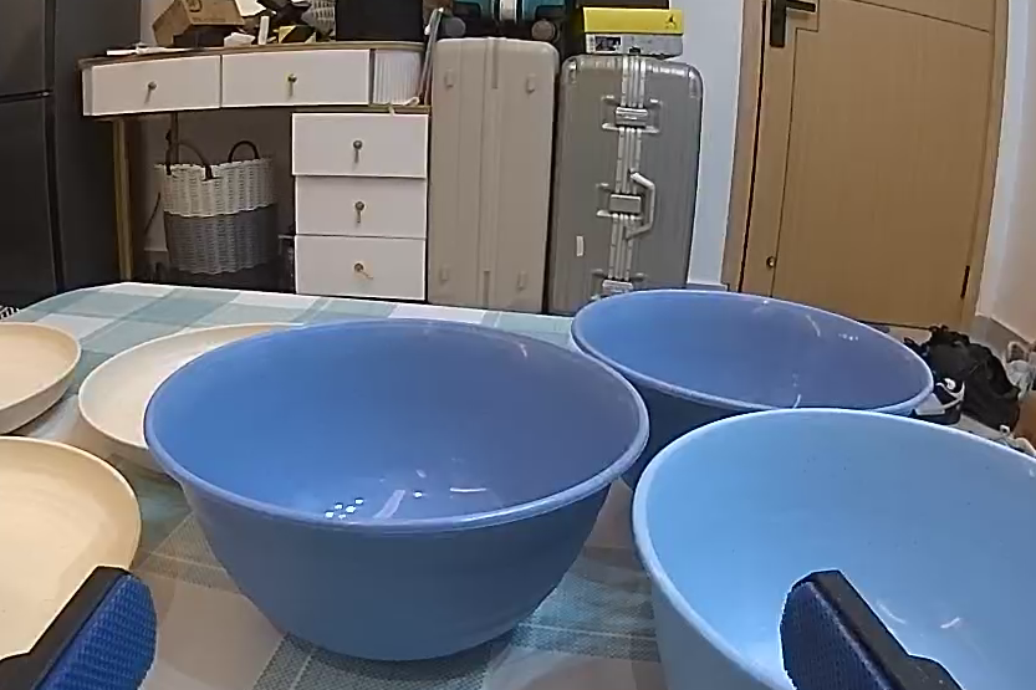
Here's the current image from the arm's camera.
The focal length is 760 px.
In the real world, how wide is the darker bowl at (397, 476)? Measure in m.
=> ~0.129 meters
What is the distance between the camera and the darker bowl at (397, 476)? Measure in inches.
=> ~14.2 inches
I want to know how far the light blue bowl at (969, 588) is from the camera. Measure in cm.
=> ~23.6 centimeters
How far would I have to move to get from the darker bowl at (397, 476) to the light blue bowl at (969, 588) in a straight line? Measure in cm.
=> ~25.9 centimeters
